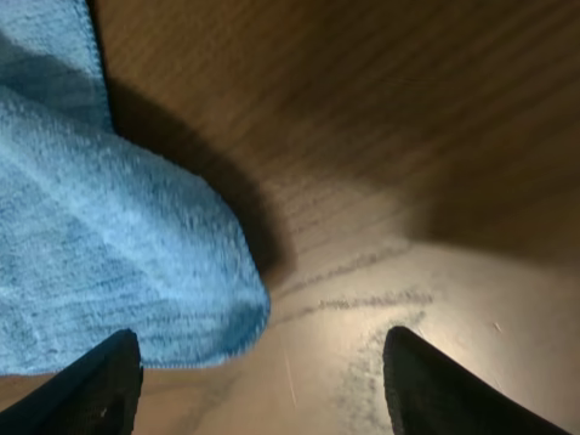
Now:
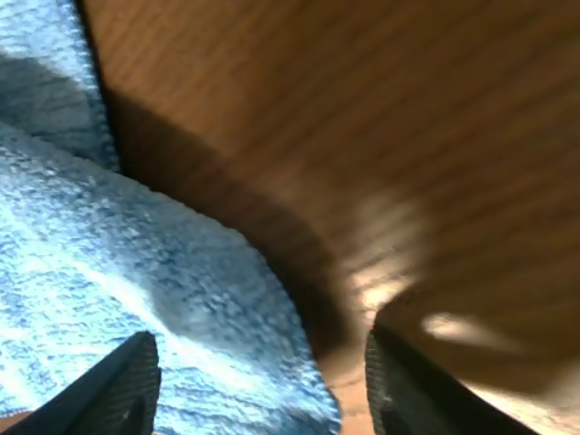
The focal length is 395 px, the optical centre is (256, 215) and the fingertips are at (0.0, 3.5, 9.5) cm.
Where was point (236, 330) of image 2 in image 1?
[199, 236]
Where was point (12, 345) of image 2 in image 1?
[0, 304]
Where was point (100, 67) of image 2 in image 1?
[105, 63]
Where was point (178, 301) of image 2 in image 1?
[160, 219]
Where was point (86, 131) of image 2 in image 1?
[91, 109]
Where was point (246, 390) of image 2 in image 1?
[208, 303]
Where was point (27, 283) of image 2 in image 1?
[22, 244]
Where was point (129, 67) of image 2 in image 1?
[127, 63]
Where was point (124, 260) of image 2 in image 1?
[121, 190]
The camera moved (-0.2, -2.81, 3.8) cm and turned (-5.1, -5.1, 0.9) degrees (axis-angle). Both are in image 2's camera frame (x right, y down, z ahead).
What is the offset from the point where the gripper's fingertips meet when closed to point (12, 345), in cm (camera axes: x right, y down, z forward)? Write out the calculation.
In image 1: (0, 304)
Lens distortion: small
Without the rotation = (0, 304) rotated by (5.1, 5.1, -0.9) degrees = (52, 268)
Shift in y = 268 − 345 = -77 px
Pixels from centre = 268 − 215 = 53 px
Depth = (focal length × move down − pixels from centre × move ahead) / shift = (395 × (-2.81) − 53 × 3.8) / (-77) = (-1109.95 − 201.4) / (-77) = -1311.35 / (-77) = 17.0 cm
Right of the camera = (x − centre x) × depth / focal length = (12 − 256) × 17.0 / 395 = -10.5 cm
Down from the camera = (y − centre y) × depth / focal length = (345 − 215) × 17.0 / 395 = 5.6 cm
From the fingertips = (right, down, depth) − fingertips = (-10.5, 5.6, 17.0) − (0.0, 3.5, 9.5) = (-10.5, 2.1, 7.5) cm
Is that point where the fingertips would close? no
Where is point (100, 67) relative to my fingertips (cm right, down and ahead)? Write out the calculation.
In image 1: (105, 63)
Lens distortion: small
Without the rotation = (105, 63) rotated by (5.1, 5.1, -0.9) degrees = (137, 29)
Shift in y = 29 − 67 = -38 px
Pixels from centre = 29 − 215 = -186 px
Depth = (focal length × move down − pixels from centre × move ahead) / shift = (395 × (-2.81) − (-186) × 3.8) / (-38) = (-1109.95 − (-706.8)) / (-38) = -403.15 / (-38) = 10.6 cm
Right of the camera = (x − centre x) × depth / focal length = (100 − 256) × 10.6 / 395 = -4.2 cm
Down from the camera = (y − centre y) × depth / focal length = (67 − 215) × 10.6 / 395 = -4.0 cm
From the fingertips = (right, down, depth) − fingertips = (-4.2, -4.0, 10.6) − (0.0, 3.5, 9.5) = (-4.2, -7.5, 1.1) cm
Is that point where the fingertips would close? no
